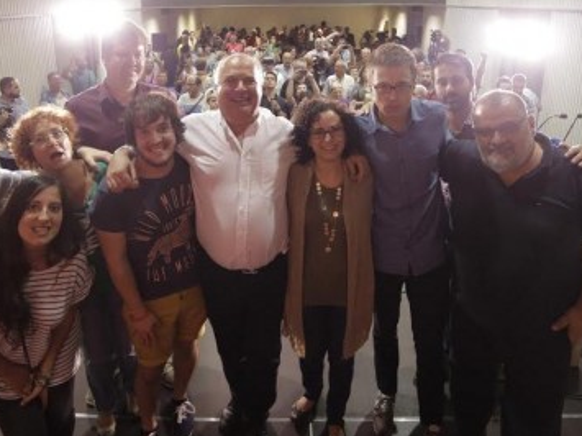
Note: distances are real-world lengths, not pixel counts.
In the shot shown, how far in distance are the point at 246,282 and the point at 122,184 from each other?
70 cm

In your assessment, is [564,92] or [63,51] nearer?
[564,92]

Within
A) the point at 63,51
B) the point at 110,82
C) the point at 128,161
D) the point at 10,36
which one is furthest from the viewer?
the point at 63,51

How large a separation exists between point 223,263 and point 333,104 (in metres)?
0.82

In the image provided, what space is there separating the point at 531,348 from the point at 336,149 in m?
1.10

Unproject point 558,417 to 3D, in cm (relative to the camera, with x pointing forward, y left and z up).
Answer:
(218, -108, -80)

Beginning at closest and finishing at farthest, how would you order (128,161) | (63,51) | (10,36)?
(128,161), (10,36), (63,51)

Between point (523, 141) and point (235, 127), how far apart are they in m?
1.11

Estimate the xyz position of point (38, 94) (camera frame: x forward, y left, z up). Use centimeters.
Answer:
(795, 399, 196)

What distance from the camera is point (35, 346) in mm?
1949

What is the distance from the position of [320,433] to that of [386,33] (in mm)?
13810

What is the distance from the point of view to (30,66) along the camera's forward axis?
25.1 feet

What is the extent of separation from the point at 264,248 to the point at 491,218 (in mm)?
911

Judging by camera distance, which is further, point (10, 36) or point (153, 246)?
point (10, 36)

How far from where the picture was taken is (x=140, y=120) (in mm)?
1973

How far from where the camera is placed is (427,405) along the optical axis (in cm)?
265

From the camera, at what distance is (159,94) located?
2.07 meters

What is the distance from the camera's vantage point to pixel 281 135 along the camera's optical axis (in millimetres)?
2218

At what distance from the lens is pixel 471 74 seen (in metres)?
2.80

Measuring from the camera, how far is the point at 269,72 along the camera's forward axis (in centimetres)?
703

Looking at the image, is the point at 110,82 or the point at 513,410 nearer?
the point at 513,410

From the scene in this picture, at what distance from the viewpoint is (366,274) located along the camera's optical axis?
2.34 meters

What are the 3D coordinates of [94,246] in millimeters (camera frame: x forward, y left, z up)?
(2204, 849, -122)
